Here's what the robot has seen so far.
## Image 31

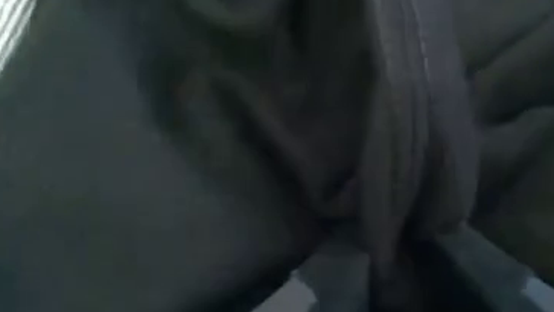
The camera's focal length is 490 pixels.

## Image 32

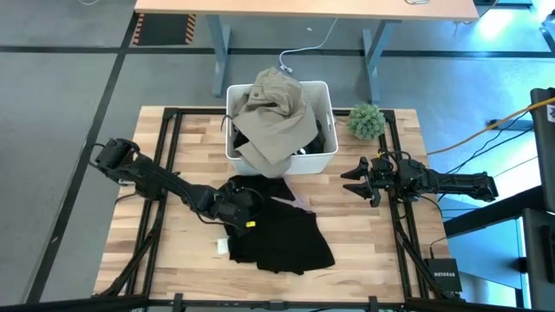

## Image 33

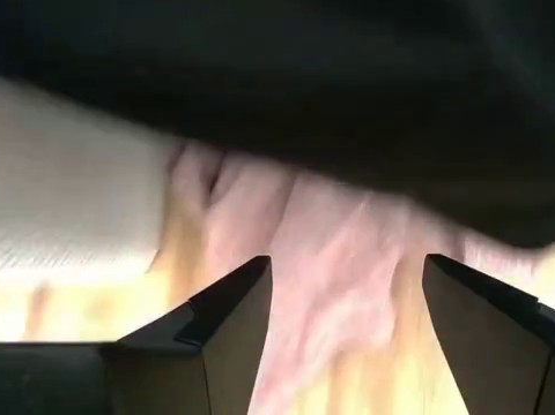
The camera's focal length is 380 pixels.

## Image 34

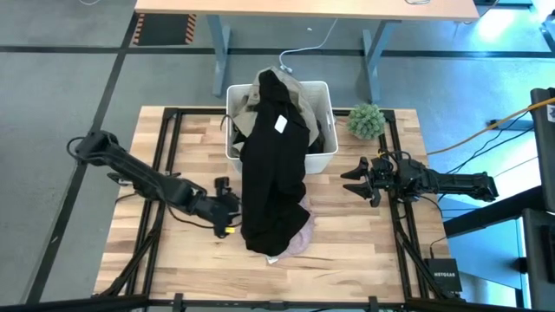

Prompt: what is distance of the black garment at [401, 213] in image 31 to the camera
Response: 8.8 cm.

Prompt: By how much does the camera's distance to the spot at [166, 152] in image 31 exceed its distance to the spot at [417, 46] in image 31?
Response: 3.3 cm.

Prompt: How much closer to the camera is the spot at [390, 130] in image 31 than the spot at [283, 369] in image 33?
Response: 14.9 cm.

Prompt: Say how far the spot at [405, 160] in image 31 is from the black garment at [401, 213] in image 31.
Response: 1.0 cm.

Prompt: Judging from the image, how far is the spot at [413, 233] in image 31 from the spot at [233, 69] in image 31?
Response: 6.2 cm.

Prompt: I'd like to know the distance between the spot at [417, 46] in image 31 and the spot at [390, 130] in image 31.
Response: 1.7 cm.

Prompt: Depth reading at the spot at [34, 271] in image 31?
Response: 12.0 cm.

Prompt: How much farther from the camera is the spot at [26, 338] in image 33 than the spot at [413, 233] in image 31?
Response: 18.6 cm.

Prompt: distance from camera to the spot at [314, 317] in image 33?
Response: 23.5 cm.

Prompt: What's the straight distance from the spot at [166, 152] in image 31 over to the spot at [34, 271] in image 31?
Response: 4.0 cm.

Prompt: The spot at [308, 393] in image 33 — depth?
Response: 23.6 cm.

